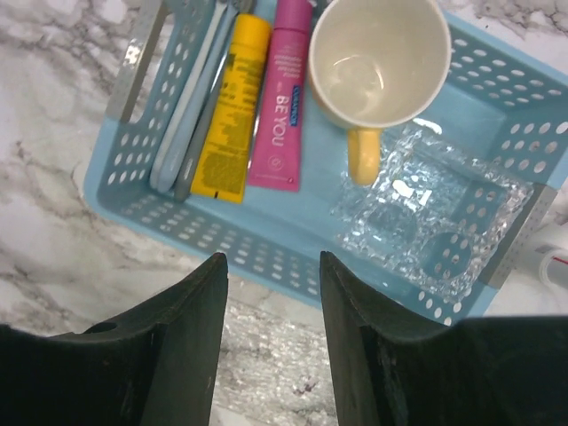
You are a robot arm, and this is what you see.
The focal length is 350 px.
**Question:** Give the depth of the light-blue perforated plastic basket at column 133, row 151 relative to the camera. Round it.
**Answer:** ~26cm

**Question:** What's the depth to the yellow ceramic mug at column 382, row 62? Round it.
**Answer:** ~27cm

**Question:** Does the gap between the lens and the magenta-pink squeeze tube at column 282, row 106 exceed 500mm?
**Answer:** nope

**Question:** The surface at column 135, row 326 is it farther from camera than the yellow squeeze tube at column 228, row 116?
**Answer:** nope

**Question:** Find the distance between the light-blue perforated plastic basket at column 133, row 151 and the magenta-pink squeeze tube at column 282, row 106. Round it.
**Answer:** ~12cm

